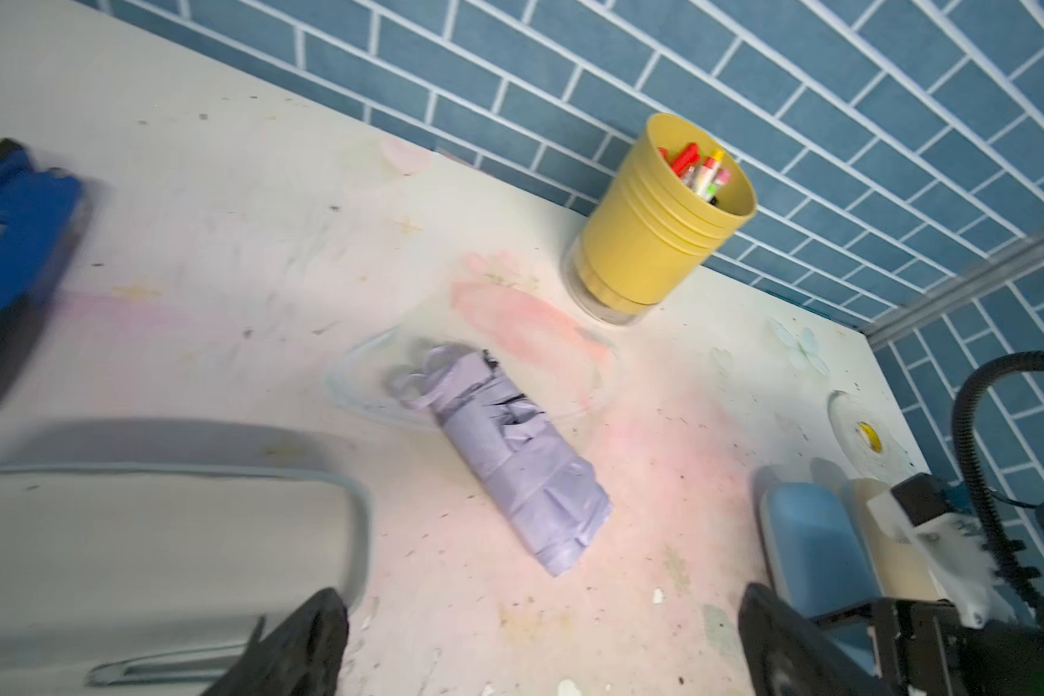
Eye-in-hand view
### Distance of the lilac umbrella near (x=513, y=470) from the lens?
That's 27.2 cm.

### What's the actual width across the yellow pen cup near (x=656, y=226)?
Probably around 10.4 cm.

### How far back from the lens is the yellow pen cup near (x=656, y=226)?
Approximately 33.5 cm.

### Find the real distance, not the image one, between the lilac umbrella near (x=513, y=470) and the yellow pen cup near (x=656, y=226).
Close to 21.8 cm.

